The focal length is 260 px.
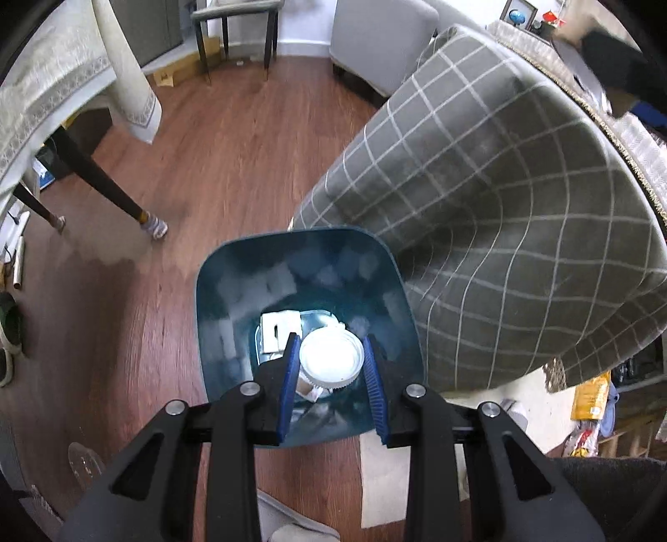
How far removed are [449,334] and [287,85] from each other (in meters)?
1.197

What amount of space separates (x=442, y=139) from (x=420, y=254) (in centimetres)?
18.5

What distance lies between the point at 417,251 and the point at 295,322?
258 millimetres

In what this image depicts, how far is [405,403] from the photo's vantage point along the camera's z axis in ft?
0.235

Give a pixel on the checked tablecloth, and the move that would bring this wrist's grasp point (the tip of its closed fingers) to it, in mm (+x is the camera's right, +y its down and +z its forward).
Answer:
(492,216), offset (157, -93, 78)

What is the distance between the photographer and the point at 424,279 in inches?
12.37

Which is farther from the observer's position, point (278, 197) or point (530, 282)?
point (278, 197)

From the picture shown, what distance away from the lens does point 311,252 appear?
1.094 ft

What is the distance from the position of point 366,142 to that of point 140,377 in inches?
24.32

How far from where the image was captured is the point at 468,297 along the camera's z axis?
0.205 m

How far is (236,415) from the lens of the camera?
0.062 m

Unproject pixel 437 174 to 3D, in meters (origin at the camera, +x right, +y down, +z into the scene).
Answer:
(0.093, -0.089, 0.198)

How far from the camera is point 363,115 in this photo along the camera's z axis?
876mm

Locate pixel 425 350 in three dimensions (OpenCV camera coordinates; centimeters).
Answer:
(10.8, 8.6, 27.3)

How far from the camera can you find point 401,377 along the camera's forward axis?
0.285 ft

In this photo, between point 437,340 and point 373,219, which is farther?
point 373,219

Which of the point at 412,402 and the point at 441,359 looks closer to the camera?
the point at 412,402

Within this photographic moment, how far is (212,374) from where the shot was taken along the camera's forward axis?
237 mm
